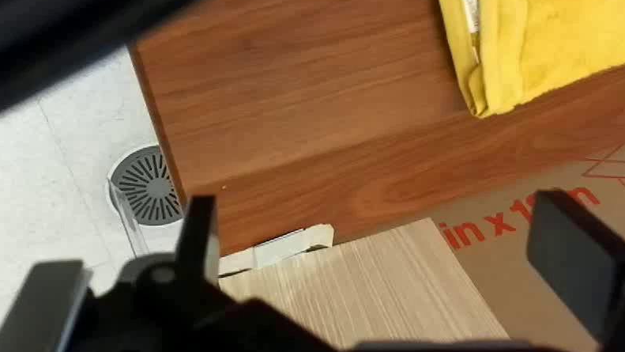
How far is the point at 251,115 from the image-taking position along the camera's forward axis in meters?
0.466

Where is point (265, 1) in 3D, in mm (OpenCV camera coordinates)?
(-34, -128, 417)

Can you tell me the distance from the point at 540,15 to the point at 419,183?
187 millimetres

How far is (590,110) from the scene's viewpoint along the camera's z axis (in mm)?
595

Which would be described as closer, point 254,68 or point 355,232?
point 254,68

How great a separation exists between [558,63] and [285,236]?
28.9 cm

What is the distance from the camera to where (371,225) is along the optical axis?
59.3 centimetres

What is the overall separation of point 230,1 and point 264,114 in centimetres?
9.8

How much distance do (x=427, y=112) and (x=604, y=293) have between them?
40.6 cm

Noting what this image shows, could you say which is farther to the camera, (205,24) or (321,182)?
(321,182)

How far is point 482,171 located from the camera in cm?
59.5

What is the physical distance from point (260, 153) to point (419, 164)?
16.3 cm

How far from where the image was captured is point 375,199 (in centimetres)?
56.9

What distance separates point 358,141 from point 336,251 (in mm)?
133

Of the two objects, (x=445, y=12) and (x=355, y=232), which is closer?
(x=445, y=12)

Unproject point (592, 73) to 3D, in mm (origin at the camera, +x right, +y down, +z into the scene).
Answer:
(252, -93, 536)

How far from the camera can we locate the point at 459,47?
0.476m

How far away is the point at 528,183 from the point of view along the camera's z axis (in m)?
0.628

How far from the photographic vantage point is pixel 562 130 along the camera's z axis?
0.599 meters

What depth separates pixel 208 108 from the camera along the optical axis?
0.450 meters

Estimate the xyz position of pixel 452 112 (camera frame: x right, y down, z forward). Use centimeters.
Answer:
(12.7, -5.8, 53.5)
